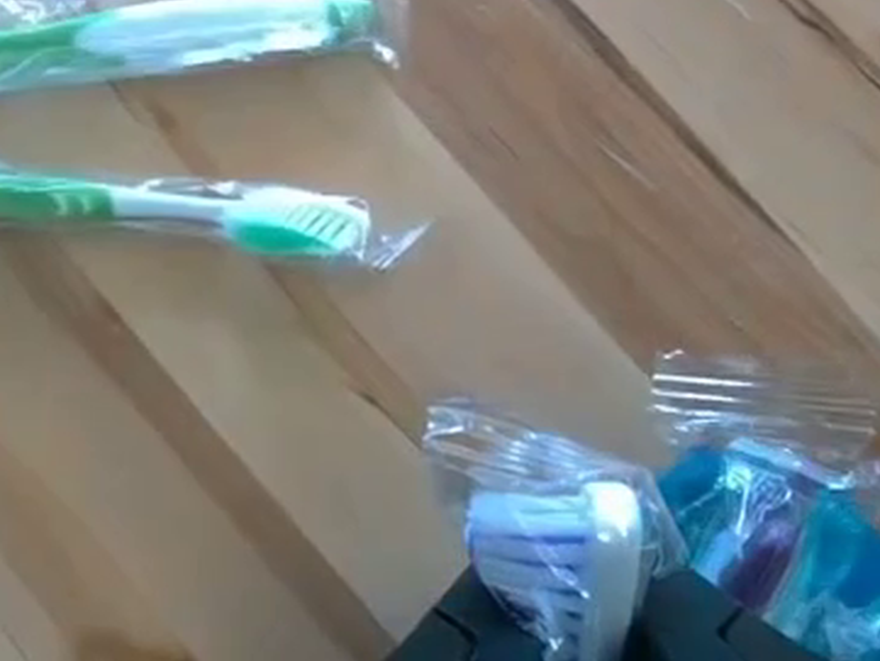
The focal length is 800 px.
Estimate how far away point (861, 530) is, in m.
0.172
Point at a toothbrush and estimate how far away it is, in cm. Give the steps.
Location: (169, 35)
Edges: (35, 24), (41, 85)
Apparent size = sqrt((41 - 35)^2 + (85 - 24)^2) = 61 px
Real size ≈ 1.5 cm
Distance = focal length * real size / apparent size = 800 * 1.5 / 61 = 19.7 cm
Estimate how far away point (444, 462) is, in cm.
19.0
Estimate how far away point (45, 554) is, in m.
0.205
